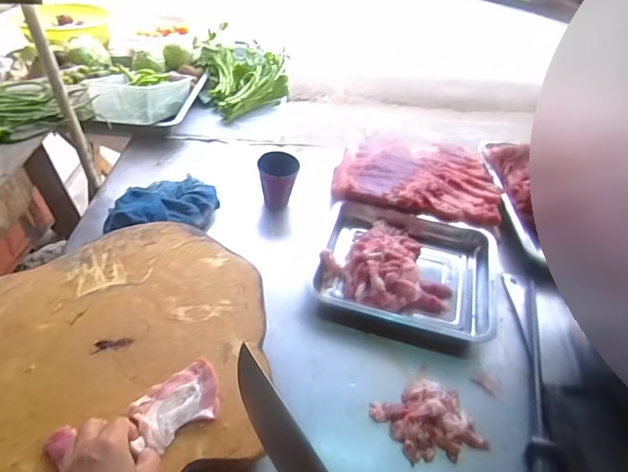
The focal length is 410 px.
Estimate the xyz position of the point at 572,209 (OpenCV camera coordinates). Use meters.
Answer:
(0.462, -0.047, 0.743)

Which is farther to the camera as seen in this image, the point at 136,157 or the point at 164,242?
the point at 136,157

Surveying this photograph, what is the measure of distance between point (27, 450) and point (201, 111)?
88.2 cm

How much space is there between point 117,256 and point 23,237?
1.108 m

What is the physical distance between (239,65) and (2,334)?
35.42 inches

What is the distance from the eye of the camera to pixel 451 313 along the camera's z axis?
27.36 inches

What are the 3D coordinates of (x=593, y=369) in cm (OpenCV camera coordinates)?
(42.7, 20.4, 62.5)

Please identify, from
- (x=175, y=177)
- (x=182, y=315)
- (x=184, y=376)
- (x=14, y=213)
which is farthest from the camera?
(x=175, y=177)

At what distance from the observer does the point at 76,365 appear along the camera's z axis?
471mm

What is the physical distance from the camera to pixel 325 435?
543 mm

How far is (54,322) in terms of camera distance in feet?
1.666

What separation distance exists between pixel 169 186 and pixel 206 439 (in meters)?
0.513

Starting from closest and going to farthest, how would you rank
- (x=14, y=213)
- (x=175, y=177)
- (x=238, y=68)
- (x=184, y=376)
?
(x=184, y=376) → (x=14, y=213) → (x=175, y=177) → (x=238, y=68)

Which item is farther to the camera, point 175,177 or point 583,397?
point 175,177

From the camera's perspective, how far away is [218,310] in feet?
1.801

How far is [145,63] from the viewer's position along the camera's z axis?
107.5cm

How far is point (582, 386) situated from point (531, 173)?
0.445 m

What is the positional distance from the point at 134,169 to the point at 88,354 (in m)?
0.511

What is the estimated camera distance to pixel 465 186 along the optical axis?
0.852 meters

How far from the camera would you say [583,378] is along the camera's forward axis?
2.014ft

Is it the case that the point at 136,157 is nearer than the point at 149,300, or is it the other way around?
the point at 149,300

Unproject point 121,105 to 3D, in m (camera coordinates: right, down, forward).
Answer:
(-0.414, -0.279, 0.898)

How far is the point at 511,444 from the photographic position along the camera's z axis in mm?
546
